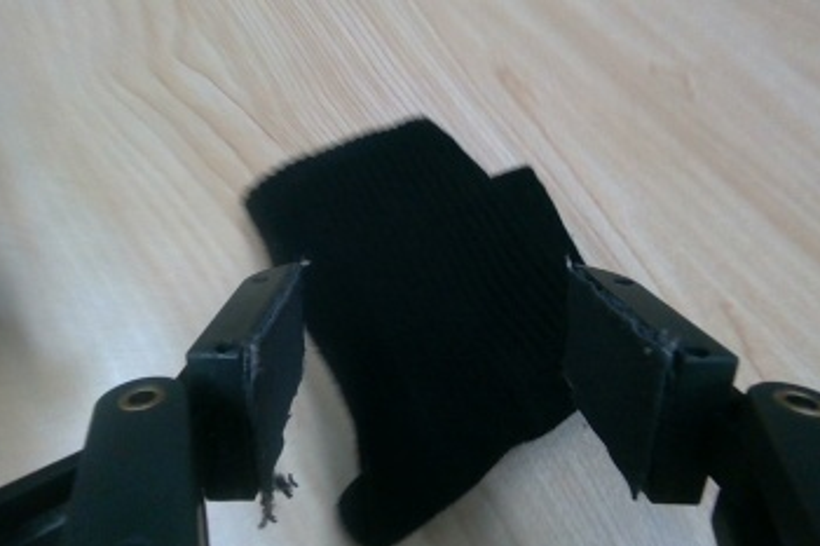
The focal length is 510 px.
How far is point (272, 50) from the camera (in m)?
0.20
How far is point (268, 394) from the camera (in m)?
0.08
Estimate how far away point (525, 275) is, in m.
0.16
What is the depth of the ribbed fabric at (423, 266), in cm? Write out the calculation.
Physical size ≈ 11.5 cm
Opposite edges: (383, 133), (486, 471)
Size in the image = √((486 - 383)² + (471 - 133)²) = 353 px
Depth = focal length × physical size / size in the image = 510 × 11.5 / 353 = 16.6 cm
